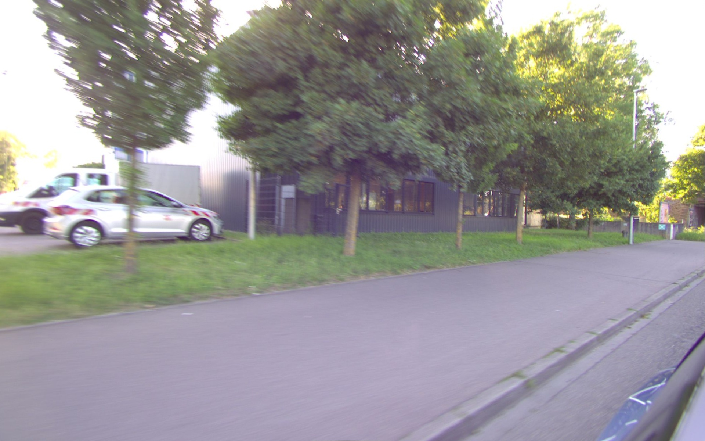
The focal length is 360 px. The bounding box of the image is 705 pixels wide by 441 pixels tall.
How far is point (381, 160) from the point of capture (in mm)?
6684

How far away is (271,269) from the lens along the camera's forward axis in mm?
6773

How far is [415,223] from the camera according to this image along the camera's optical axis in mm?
18687

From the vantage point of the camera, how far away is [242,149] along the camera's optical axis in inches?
269

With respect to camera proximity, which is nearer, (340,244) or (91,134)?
(91,134)

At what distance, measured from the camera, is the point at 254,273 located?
21.2ft

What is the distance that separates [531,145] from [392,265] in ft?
24.8

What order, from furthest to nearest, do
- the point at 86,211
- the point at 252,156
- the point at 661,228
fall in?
1. the point at 661,228
2. the point at 86,211
3. the point at 252,156

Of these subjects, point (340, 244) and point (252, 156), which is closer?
point (252, 156)

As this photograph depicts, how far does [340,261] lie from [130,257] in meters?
4.13

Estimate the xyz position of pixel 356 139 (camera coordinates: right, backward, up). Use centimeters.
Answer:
(15, -634, 129)

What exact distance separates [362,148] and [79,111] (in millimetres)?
4646

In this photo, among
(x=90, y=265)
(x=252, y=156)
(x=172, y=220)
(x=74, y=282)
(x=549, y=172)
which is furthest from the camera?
(x=549, y=172)

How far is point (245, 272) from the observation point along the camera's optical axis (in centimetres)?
655

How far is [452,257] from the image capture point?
10130mm

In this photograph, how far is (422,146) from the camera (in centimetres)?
631

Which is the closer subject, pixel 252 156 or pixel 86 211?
pixel 252 156

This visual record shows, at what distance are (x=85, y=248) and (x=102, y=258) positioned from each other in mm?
885

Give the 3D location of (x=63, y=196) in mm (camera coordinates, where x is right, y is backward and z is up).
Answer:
(-6473, -8296, 432)

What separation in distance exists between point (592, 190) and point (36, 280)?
897 inches

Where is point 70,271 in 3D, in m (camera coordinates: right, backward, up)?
(-4.19, -5.52, -0.80)

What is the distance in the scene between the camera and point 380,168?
6.59 meters

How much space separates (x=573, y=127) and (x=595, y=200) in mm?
8418
